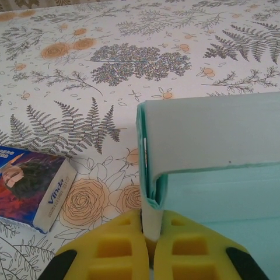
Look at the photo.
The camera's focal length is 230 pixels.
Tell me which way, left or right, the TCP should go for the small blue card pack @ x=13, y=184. Left.
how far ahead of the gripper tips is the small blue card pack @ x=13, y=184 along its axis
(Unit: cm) Approx. 5.9 cm.
